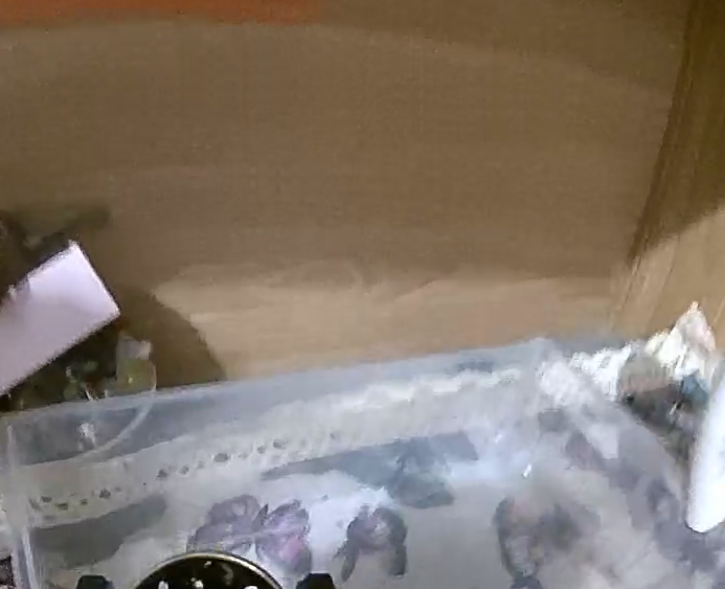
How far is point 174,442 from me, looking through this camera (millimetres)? It's roughly 254 mm from the lens.
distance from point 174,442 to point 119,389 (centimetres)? Just about 3.4 cm.
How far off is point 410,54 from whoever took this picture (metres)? Its depth is about 0.344 m.
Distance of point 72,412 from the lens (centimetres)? 20.2 cm or so.
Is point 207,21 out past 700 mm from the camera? no
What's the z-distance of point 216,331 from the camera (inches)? The depth is 14.3 in.
